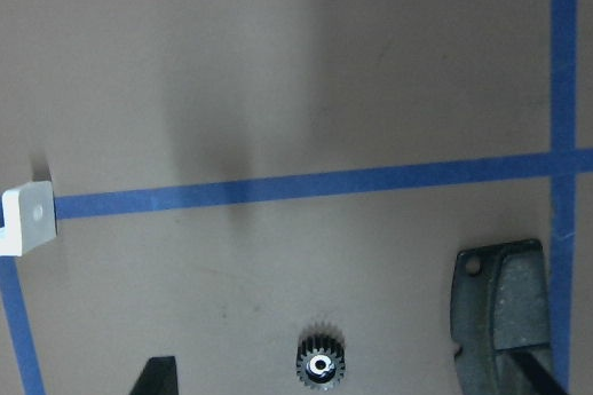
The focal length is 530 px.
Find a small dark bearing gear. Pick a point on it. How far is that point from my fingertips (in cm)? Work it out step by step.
Where the fingertips would meet: at (336, 364), depth ~ 16.0 cm
Small dark bearing gear: at (321, 356), depth ~ 23.8 cm
Forward = object depth - fingertip depth = 23.8 - 16.0 = 7.8 cm
Right of the fingertips ~ -0.1 cm
Down from the fingertips ~ 2.5 cm
Distance = sqrt(forward**2 + right**2 + down**2) = sqrt(7.8**2 + (-0.1)**2 + 2.5**2) = 8.2 cm
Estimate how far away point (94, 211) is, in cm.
22.7
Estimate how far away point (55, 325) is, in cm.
24.0
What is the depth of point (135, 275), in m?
0.234
